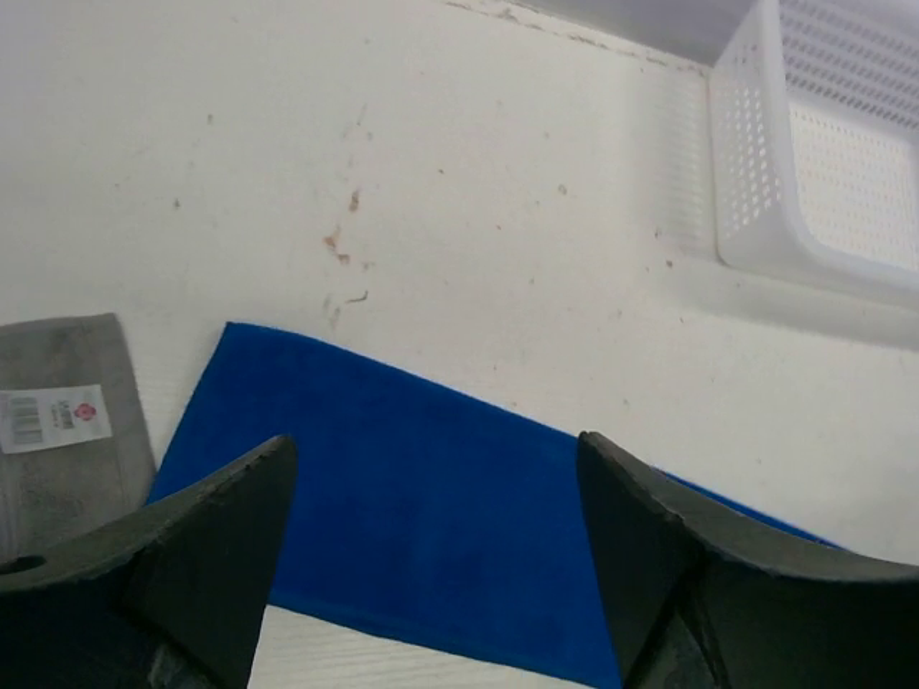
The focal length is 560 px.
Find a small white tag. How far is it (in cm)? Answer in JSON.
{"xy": [52, 416], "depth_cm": 27.4}
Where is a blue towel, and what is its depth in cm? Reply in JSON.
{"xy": [438, 534], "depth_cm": 34.2}
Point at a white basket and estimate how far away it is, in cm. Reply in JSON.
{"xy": [814, 79], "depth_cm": 52.4}
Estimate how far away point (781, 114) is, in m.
0.381
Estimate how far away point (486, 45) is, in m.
0.435
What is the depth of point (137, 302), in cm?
31.4
